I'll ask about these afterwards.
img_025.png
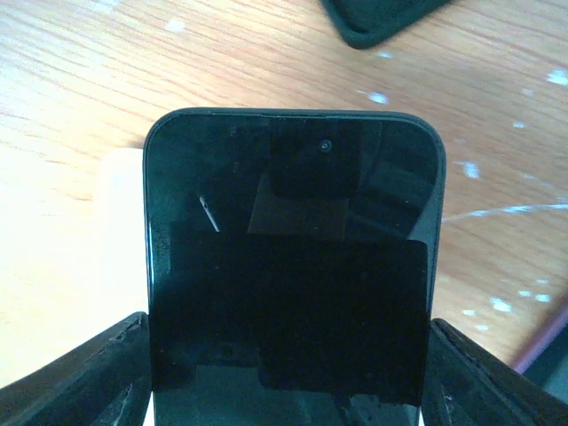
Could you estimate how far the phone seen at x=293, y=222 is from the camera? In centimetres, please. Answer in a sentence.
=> The phone seen at x=293, y=222 lies at roughly 8.4 centimeters from the camera.
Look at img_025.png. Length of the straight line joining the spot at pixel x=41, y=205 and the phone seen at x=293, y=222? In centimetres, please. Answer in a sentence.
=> The straight-line distance between the spot at pixel x=41, y=205 and the phone seen at x=293, y=222 is 17.1 centimeters.
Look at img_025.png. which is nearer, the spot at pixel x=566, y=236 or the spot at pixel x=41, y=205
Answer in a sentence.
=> Depth-wise, of the spot at pixel x=566, y=236 and the spot at pixel x=41, y=205, the nearer is the spot at pixel x=566, y=236.
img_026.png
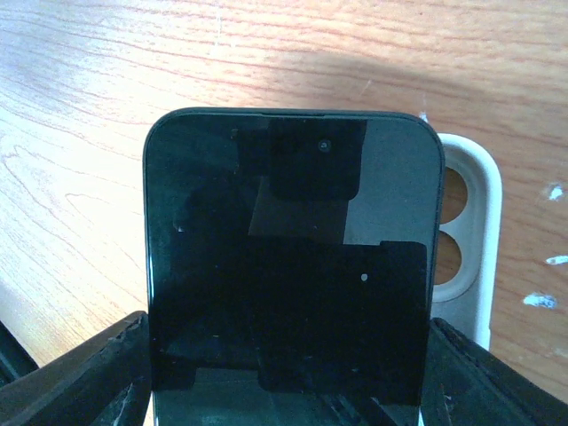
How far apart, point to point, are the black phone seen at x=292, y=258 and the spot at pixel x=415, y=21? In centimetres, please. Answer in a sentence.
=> A straight line from the black phone seen at x=292, y=258 to the spot at pixel x=415, y=21 would be 7.5 centimeters long.
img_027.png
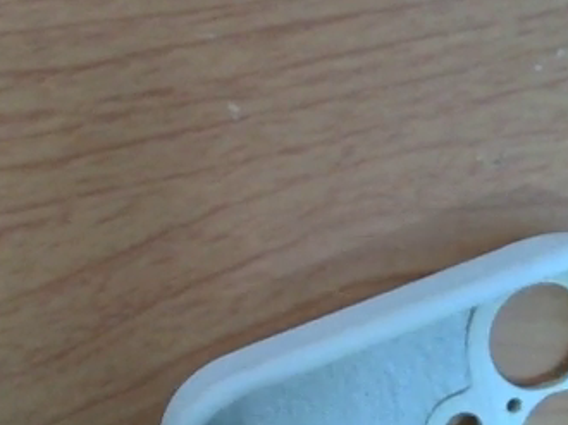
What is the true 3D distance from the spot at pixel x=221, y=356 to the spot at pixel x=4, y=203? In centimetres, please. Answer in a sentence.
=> The actual distance between the spot at pixel x=221, y=356 and the spot at pixel x=4, y=203 is close to 3.7 centimeters.
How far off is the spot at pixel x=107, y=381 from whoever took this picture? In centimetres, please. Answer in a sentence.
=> The distance between the camera and the spot at pixel x=107, y=381 comes out to 9.2 centimeters.
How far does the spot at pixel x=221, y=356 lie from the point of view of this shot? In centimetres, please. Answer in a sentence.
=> The spot at pixel x=221, y=356 appears at a camera distance of 9.6 centimeters.
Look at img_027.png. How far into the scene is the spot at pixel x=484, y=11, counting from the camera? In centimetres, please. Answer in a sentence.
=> Looking through the camera, the spot at pixel x=484, y=11 is about 10.1 centimeters away.
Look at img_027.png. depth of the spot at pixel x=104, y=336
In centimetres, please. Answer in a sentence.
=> The spot at pixel x=104, y=336 sits 9.1 centimeters from the camera.
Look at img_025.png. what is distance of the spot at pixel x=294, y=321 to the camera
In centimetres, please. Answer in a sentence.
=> The distance between the camera and the spot at pixel x=294, y=321 comes out to 8.7 centimeters.
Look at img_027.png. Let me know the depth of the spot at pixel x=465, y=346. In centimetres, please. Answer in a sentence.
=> The spot at pixel x=465, y=346 appears at a camera distance of 10.2 centimeters.
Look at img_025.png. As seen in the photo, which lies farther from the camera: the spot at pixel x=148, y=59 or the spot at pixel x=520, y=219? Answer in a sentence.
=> Given the spot at pixel x=148, y=59 and the spot at pixel x=520, y=219, the farther one from the lens is the spot at pixel x=148, y=59.
